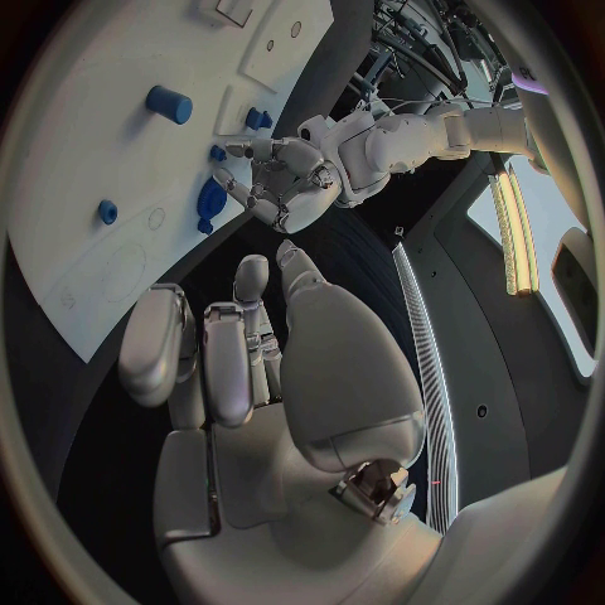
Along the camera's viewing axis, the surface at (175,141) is 0.11 m out.
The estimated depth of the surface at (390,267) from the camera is 2.36 m.
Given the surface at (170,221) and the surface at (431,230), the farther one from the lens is the surface at (431,230).
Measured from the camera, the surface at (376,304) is 1.48 m away.
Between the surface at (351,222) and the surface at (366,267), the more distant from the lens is the surface at (351,222).
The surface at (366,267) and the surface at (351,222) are 0.66 m apart.
